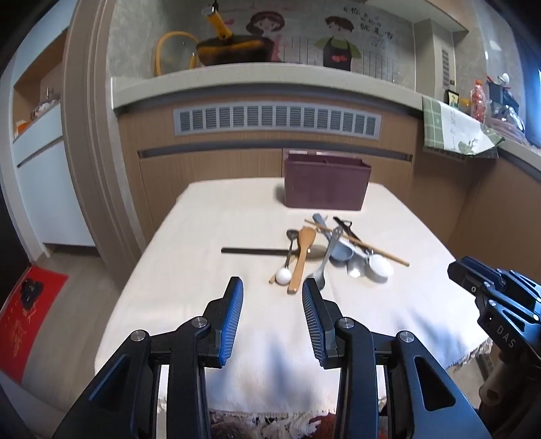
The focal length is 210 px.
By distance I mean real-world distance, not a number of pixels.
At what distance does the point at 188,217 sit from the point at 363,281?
1.159ft

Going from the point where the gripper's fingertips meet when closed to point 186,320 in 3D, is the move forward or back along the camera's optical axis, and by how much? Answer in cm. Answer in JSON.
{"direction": "forward", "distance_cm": 8.5}

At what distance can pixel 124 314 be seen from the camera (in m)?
0.207

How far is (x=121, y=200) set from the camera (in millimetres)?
525

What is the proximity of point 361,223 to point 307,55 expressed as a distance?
3.185 feet

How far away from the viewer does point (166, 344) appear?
67 mm

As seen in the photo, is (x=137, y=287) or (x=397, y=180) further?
(x=397, y=180)

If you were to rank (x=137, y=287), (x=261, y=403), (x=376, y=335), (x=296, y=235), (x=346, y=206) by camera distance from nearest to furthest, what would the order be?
(x=376, y=335) < (x=261, y=403) < (x=137, y=287) < (x=296, y=235) < (x=346, y=206)

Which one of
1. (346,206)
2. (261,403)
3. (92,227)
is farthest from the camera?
(92,227)

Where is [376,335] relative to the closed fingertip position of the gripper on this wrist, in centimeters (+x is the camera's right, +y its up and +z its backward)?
(4.4, -1.0, 6.0)

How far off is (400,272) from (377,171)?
0.412 m

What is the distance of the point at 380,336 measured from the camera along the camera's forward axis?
0.069 m

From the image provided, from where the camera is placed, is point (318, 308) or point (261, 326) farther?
point (261, 326)

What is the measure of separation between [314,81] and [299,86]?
0.047m

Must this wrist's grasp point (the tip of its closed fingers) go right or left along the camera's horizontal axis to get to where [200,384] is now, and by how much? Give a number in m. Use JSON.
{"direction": "left", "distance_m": 0.021}

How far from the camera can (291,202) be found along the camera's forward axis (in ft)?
1.451

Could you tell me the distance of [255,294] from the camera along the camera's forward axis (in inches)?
10.06

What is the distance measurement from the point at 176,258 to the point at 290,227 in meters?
0.210

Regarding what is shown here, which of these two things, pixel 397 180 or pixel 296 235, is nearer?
pixel 296 235

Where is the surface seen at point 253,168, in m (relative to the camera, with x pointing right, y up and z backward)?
(-0.050, 0.171, -0.577)

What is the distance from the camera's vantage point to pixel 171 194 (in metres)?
0.602

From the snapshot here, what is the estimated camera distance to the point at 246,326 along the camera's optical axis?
0.709 feet

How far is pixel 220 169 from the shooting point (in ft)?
1.879

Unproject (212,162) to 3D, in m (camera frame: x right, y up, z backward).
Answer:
(-0.167, 0.188, -0.559)

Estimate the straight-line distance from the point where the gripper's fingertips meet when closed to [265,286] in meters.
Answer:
0.144

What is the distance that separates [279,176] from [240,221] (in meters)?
0.249

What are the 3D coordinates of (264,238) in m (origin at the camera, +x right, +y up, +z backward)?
(-0.012, -0.018, -0.358)
